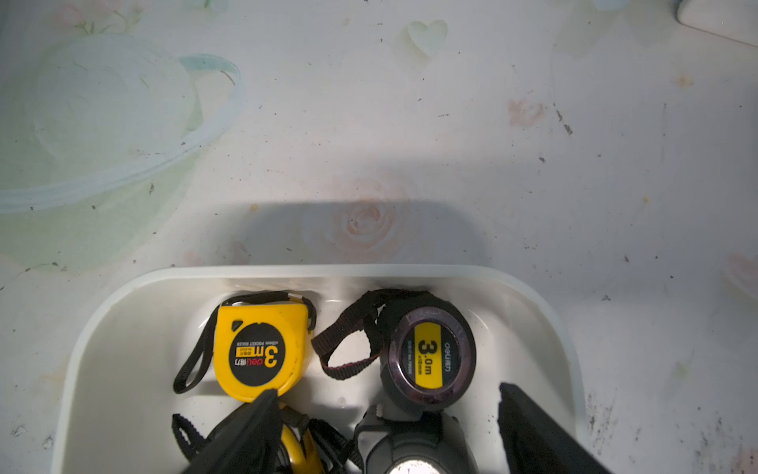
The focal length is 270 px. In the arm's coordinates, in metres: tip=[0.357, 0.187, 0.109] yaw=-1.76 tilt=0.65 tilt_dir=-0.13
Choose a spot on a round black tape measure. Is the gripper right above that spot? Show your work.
Round black tape measure: pixel (428, 360)
Spot straight below the gripper: (386, 358)
Gap right in the picture: about 0.025 m
Gap up in the picture: about -0.001 m
Picture right, in the arm's axes = (cos(yaw), sin(yaw)) = (cos(-1.76), sin(-1.76)) = (-0.188, -0.982)
Picture up, in the arm's axes = (-sin(yaw), cos(yaw)) = (0.982, -0.188)
Move = gap right * picture right + gap up * picture up = 0.025 * (-0.188, -0.982) + (-0.001) * (0.982, -0.188) = (-0.006, -0.024) m
New position = tip + move = (0.357, 0.187) + (-0.006, -0.024) = (0.351, 0.163) m
Length of the move = sqrt((-0.006)^2 + (-0.024)^2) = 0.025 m
Lined up (within 0.02 m)? 0.025 >= 0.02, so no
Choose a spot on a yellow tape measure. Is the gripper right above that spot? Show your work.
Yellow tape measure: pixel (263, 349)
Spot straight below the gripper: (386, 358)
Gap right in the picture: about -0.076 m
Gap up in the picture: about 0.002 m
Picture right, in the arm's axes = (cos(yaw), sin(yaw)) = (cos(-1.76), sin(-1.76)) = (-0.188, -0.982)
Picture up, in the arm's axes = (-sin(yaw), cos(yaw)) = (0.982, -0.188)
Move = gap right * picture right + gap up * picture up = -0.076 * (-0.188, -0.982) + 0.002 * (0.982, -0.188) = (0.016, 0.074) m
New position = tip + move = (0.357, 0.187) + (0.016, 0.074) = (0.373, 0.261) m
Length of the move = sqrt(0.016^2 + 0.074^2) = 0.076 m
Lined up (within 0.02 m)? 0.076 >= 0.02, so no
